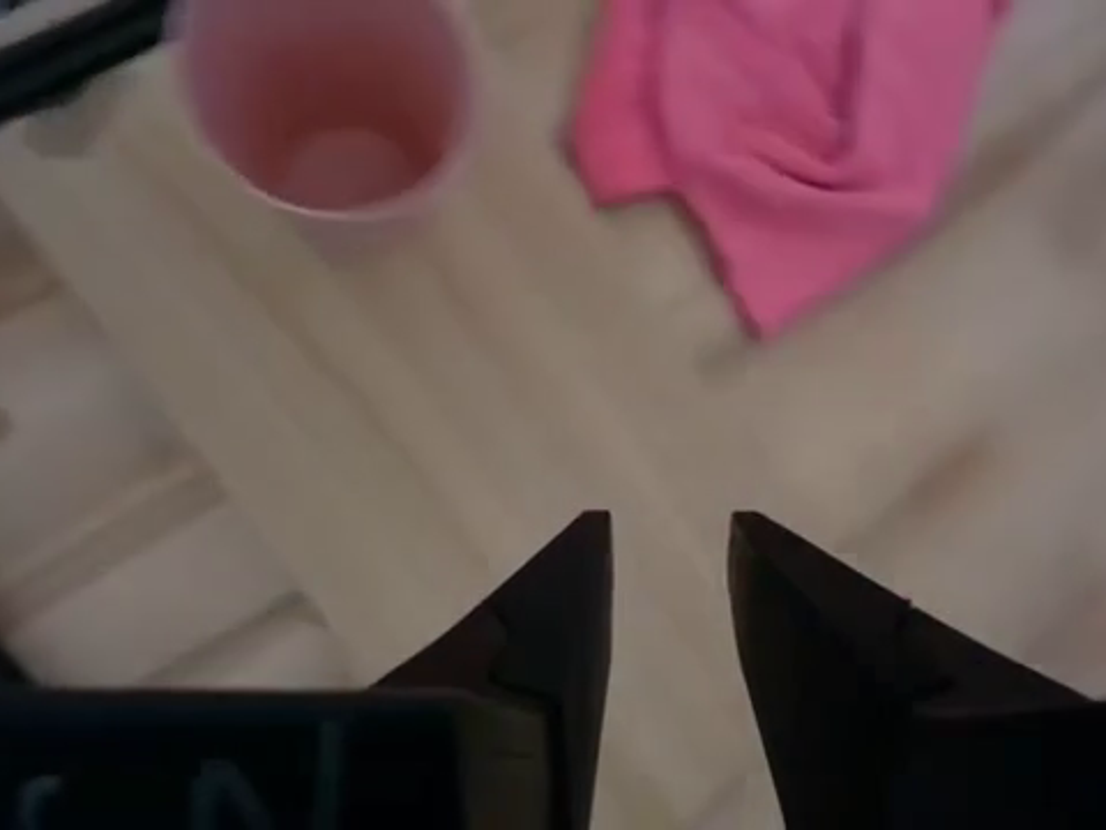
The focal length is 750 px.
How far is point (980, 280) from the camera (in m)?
0.45
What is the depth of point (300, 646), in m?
0.34
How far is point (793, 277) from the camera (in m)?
0.41
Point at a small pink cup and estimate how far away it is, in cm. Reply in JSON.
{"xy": [330, 93], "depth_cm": 27.6}
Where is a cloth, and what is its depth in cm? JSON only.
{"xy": [775, 111], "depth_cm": 39.3}
